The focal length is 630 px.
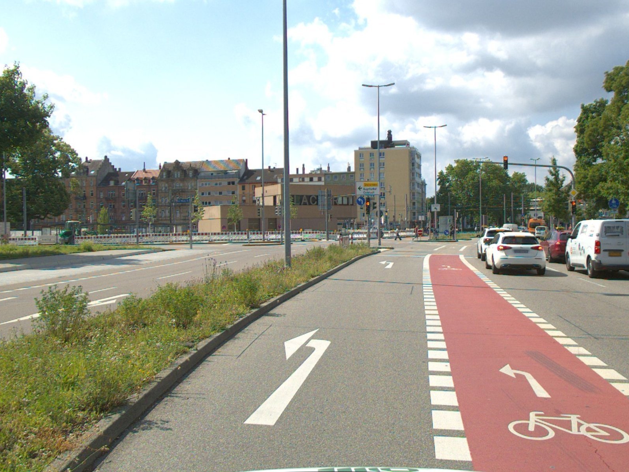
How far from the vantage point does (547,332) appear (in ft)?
31.6

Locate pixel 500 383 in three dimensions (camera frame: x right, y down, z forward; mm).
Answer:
(1900, 1434, 6429)

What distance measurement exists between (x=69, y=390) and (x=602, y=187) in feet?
91.5

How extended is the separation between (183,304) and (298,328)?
1.83 m

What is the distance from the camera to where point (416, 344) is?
337 inches

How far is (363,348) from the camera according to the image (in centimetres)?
822

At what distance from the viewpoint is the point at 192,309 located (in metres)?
9.21

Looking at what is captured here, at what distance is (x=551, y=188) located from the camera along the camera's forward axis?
48.6 meters

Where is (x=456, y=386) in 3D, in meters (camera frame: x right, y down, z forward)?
(1.42, 1.43, 6.29)

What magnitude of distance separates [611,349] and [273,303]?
6.30m

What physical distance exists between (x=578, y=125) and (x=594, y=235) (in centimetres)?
6128

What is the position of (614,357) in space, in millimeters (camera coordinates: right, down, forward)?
(3759, 1450, 7846)

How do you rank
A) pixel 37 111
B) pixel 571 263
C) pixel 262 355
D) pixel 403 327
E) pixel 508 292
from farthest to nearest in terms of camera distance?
pixel 37 111 > pixel 571 263 > pixel 508 292 > pixel 403 327 > pixel 262 355

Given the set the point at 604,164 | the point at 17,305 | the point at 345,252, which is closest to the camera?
the point at 17,305

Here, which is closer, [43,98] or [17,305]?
[17,305]

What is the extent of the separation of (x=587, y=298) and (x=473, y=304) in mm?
3018

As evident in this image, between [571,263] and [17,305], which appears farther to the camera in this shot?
[571,263]

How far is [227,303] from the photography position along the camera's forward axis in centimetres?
1028

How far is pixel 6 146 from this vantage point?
111 feet

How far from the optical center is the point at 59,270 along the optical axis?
26.5 metres

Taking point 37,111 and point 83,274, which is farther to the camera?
point 37,111

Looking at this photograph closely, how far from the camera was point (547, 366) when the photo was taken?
724 cm

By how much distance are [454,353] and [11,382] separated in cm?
503
